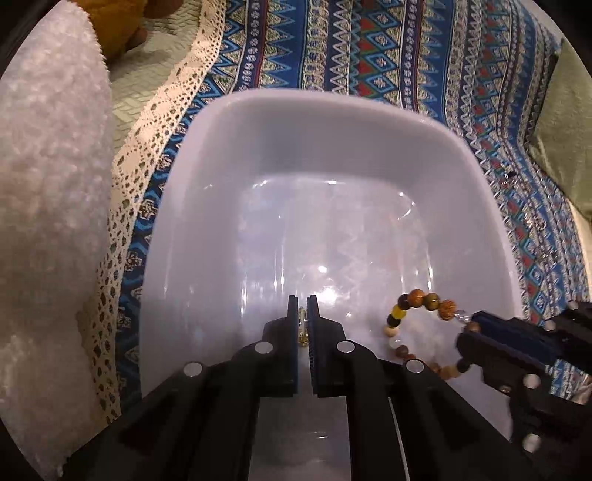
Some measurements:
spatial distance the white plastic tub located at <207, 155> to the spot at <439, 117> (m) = 0.307
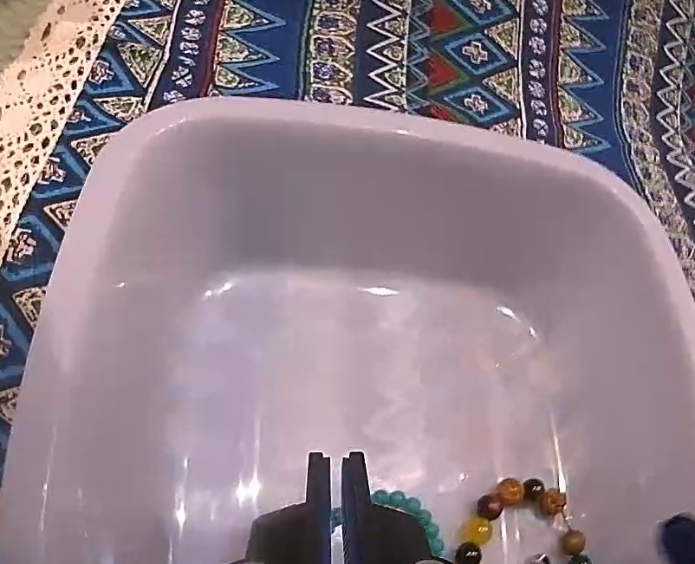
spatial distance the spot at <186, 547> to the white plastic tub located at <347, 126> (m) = 0.153
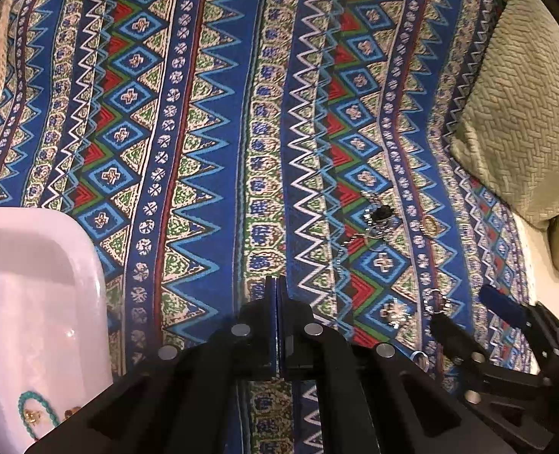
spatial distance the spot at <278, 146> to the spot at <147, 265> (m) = 0.130
